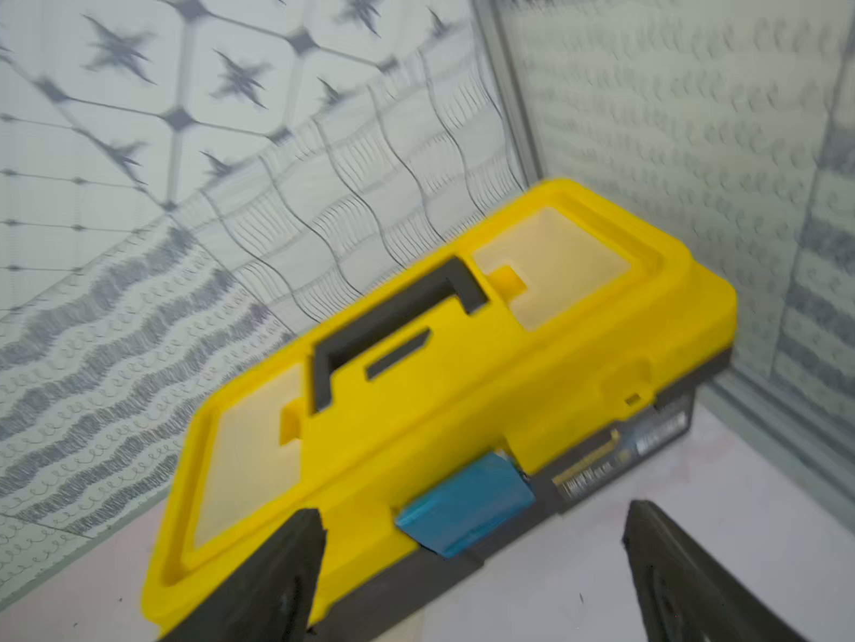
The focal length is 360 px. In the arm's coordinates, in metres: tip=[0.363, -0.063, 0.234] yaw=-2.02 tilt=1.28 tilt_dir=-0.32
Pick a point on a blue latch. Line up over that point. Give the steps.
Blue latch: at (465, 513)
Spot straight below the gripper: (526, 569)
Gap right in the image: about -0.046 m
Gap up in the image: about 0.039 m
Image right, in the arm's axes = (cos(yaw), sin(yaw)) = (cos(-2.02), sin(-2.02)) = (-0.434, -0.901)
Image up, in the arm's axes = (-sin(yaw), cos(yaw)) = (0.901, -0.434)
Move = gap right * image right + gap up * image up = -0.046 * (-0.434, -0.901) + 0.039 * (0.901, -0.434) = (0.055, 0.025) m
Goal = tip + move = (0.363, -0.063) + (0.055, 0.025) = (0.418, -0.038) m
Distance to move = sqrt(0.055^2 + 0.025^2) = 0.060 m
Lined up already (within 0.02 m)? 0.060 >= 0.02, so no
